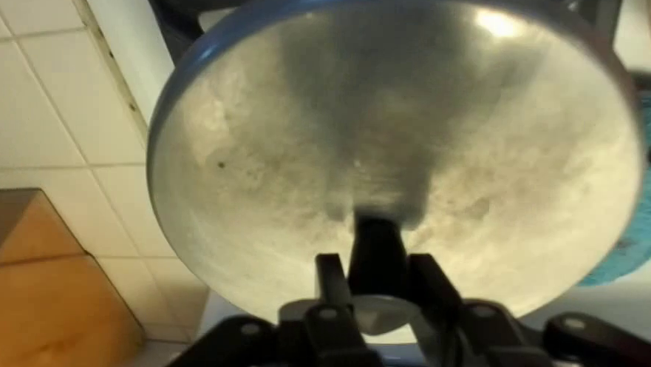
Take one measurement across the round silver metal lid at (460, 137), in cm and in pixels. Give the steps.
Actual size ~ 13.3 cm
Endpoints: (148, 146), (640, 133)
Apparent size = sqrt((640 - 148)**2 + (146 - 133)**2) = 492 px
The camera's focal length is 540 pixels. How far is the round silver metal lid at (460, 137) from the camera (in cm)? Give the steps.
Distance = focal length * actual size / apparent size = 540 * 13.3 / 492 = 14.6 cm
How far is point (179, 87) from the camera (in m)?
0.15
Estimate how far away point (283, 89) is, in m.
0.14
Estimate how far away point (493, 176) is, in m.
0.15
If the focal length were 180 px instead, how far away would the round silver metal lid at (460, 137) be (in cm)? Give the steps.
Distance = focal length * actual size / apparent size = 180 * 13.3 / 492 = 4.9 cm
